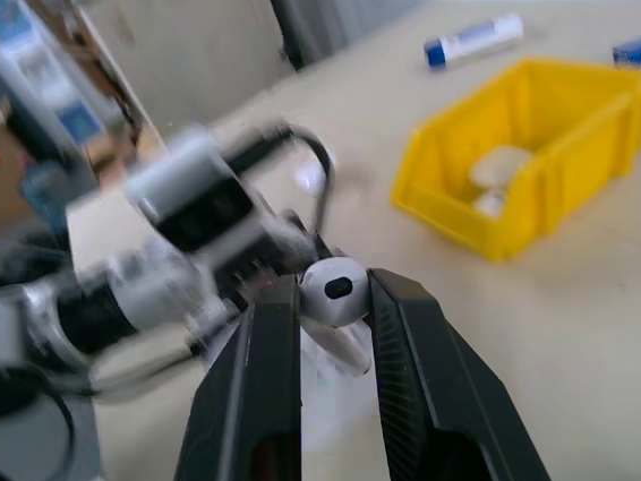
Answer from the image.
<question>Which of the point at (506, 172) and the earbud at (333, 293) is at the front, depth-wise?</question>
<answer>earbud at (333, 293)</answer>
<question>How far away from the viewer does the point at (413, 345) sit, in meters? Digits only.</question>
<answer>0.069</answer>
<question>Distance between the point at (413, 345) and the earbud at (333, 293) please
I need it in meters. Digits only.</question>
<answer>0.031</answer>
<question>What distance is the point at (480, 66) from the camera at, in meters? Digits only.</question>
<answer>0.615</answer>
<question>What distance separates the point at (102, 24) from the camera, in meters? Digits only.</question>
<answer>0.950</answer>
